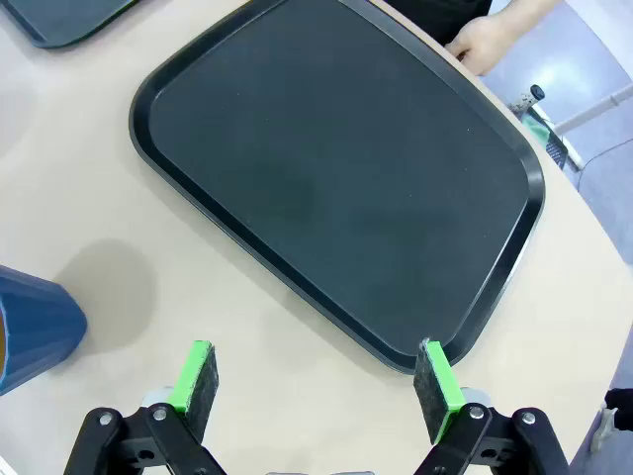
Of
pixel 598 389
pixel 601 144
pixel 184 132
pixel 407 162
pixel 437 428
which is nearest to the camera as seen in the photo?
pixel 437 428

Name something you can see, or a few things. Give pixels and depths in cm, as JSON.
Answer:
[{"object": "mug", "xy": [30, 332], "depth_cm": 14.0}]

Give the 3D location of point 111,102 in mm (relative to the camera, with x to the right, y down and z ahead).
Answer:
(-176, -123, 251)

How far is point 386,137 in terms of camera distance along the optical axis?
11.55 inches

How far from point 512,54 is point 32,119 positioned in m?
2.112

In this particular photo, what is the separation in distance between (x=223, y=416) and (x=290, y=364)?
0.065m

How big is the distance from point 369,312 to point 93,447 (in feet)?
0.731

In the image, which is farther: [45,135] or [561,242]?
[561,242]

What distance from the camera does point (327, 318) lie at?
0.248m

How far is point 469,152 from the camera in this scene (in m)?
0.311

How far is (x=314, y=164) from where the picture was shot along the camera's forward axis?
0.905ft

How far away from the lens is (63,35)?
24.4 centimetres

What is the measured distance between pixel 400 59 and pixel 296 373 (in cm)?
29.9

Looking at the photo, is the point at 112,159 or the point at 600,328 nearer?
the point at 112,159

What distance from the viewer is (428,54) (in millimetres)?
312

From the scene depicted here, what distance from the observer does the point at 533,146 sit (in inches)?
13.32

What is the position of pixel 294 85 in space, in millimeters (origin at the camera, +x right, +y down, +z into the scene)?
(-20, -137, 283)

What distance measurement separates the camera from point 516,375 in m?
0.295
